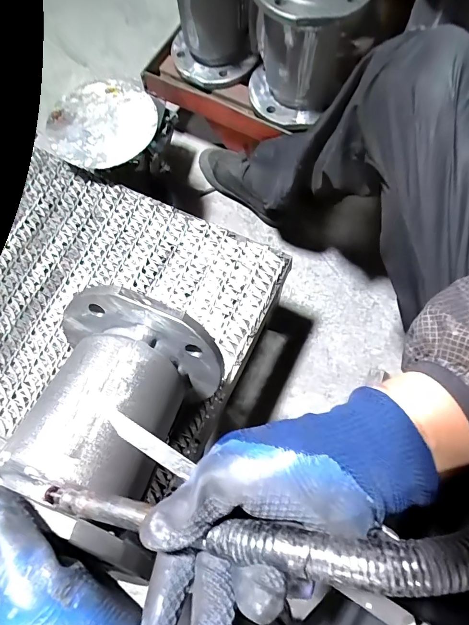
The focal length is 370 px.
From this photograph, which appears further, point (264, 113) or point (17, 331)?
point (264, 113)

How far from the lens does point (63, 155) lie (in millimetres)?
541

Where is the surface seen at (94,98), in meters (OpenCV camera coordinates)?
(-0.218, -0.334, 0.574)

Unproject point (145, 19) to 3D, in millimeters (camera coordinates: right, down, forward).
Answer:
(-213, -697, 877)

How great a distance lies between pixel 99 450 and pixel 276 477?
0.16 m

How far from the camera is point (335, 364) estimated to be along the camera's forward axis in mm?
683

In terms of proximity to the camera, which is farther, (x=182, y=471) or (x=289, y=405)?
(x=289, y=405)

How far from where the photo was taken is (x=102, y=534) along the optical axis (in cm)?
23.1

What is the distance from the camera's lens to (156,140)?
674 mm

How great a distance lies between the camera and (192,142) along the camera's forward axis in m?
0.83

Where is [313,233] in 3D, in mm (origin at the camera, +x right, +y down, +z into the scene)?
(165, -166, 771)

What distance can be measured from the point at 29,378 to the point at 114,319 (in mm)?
217

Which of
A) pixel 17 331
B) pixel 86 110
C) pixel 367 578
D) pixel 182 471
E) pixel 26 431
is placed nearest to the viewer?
pixel 367 578

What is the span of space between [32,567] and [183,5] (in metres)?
0.78

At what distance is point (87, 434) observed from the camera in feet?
0.92

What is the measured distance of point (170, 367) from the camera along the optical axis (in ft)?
1.16

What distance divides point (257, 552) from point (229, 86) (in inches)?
29.83

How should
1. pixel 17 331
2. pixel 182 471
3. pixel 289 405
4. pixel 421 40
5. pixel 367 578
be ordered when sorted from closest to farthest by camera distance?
pixel 367 578 < pixel 182 471 < pixel 421 40 < pixel 17 331 < pixel 289 405

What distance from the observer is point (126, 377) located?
1.042 feet

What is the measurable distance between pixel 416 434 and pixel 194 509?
0.12 m

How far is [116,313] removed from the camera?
1.161ft

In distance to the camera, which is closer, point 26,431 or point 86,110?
point 26,431

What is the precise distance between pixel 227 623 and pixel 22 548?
10.8cm
